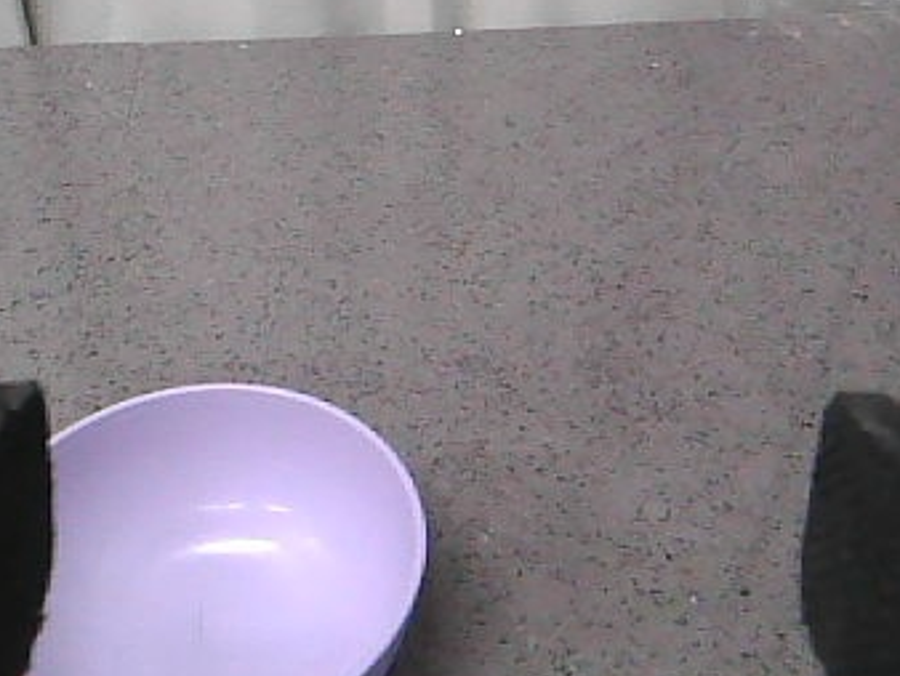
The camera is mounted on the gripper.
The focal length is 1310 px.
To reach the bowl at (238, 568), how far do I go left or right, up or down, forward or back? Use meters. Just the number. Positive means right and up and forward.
[-0.065, -0.215, +0.257]
